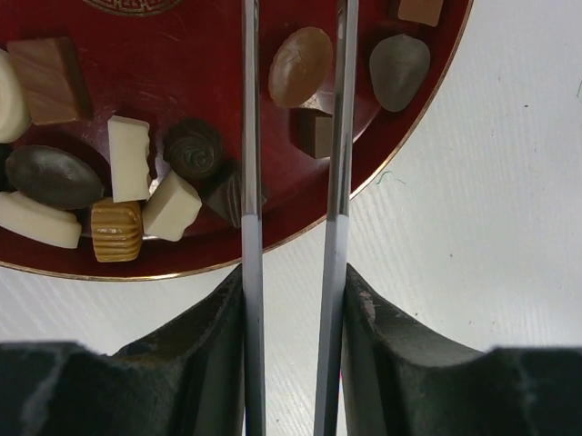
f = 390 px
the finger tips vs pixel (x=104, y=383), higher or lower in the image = higher
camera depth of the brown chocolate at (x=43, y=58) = 15.3 centimetres
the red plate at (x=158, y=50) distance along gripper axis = 9.0 centimetres
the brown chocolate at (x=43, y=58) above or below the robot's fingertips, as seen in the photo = above
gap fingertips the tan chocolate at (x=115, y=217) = 8.6 centimetres
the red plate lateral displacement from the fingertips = 6.1 centimetres to the left
